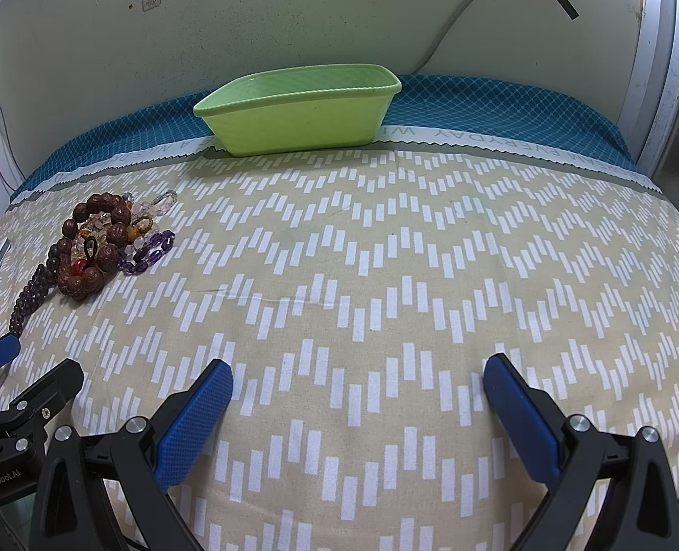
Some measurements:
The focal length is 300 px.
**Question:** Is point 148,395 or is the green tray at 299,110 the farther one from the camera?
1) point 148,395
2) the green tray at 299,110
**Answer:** 2) the green tray at 299,110

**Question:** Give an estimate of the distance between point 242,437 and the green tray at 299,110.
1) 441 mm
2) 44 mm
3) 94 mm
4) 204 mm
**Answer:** 4) 204 mm

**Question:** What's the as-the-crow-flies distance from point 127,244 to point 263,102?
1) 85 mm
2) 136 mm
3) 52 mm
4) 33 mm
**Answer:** 2) 136 mm

